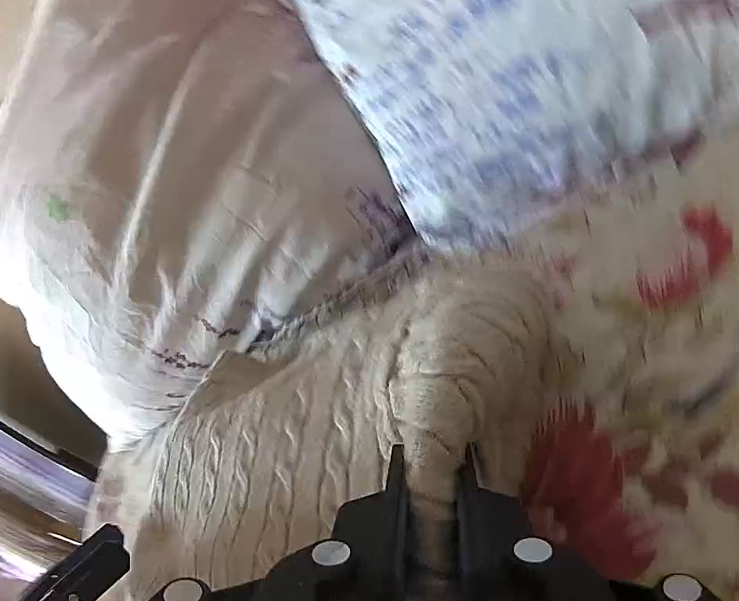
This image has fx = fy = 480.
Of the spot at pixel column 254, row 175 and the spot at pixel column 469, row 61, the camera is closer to the spot at pixel column 469, row 61.
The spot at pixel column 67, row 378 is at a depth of 44.6 cm.
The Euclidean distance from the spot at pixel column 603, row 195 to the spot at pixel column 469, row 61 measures 8.1 cm.
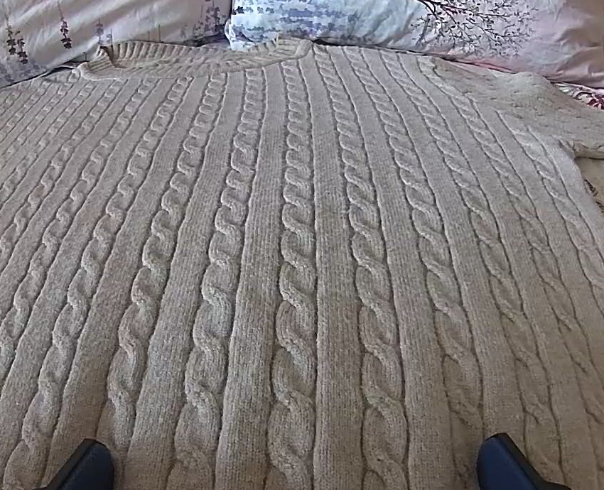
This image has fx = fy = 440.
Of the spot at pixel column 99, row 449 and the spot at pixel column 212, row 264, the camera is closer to the spot at pixel column 99, row 449.
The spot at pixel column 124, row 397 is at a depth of 11.6 cm.
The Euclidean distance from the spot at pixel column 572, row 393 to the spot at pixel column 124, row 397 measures 14.1 cm.
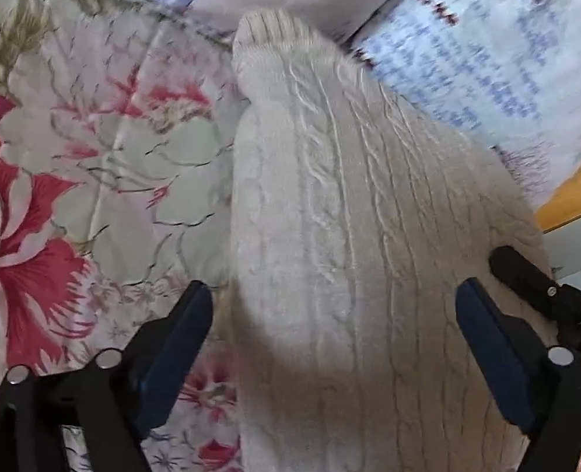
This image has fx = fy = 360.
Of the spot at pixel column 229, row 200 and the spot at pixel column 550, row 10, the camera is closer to the spot at pixel column 229, row 200.
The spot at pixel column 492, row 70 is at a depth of 23.1 cm.
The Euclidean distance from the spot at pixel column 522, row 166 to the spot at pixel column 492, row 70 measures 13.4 cm.
